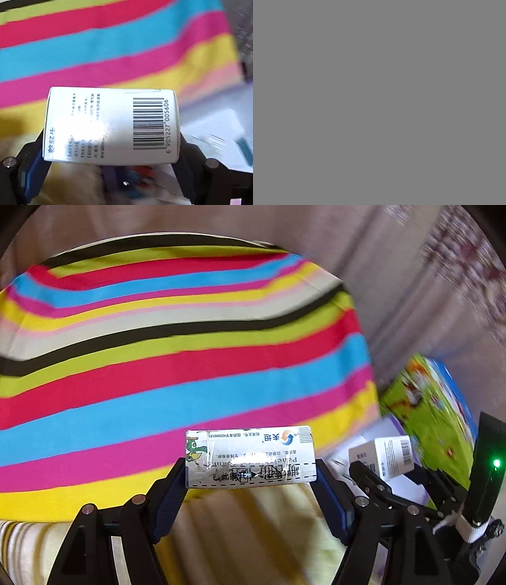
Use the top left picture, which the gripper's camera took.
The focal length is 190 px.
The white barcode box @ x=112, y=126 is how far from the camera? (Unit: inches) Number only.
3.6
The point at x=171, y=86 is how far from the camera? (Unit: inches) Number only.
9.4
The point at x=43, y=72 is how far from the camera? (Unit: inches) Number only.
9.3
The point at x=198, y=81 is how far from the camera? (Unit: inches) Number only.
9.5
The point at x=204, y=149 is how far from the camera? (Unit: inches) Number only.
11.1
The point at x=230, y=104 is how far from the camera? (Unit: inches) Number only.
14.2
